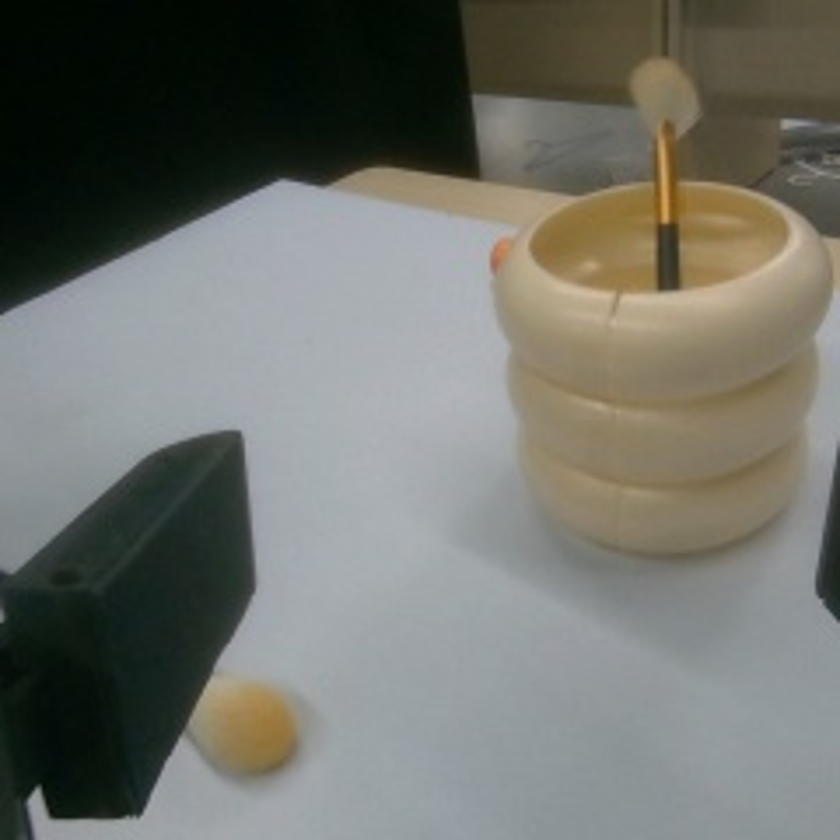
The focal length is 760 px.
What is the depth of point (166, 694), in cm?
7.5
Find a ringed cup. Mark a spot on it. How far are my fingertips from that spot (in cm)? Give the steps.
Where the fingertips would meet: pixel (524, 478), depth ≈ 11.2 cm
Ringed cup: pixel (666, 358), depth ≈ 20.5 cm
Forward = object depth − fingertip depth = 20.5 − 11.2 = 9.3 cm
Right of the fingertips ≈ 4.6 cm
Down from the fingertips ≈ -2.5 cm
Straight-line distance = √(forward² + right² + down²) = √(9.3² + 4.6² + (-2.5)²) = 10.7 cm
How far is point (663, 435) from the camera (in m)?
0.223
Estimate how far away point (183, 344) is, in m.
0.434
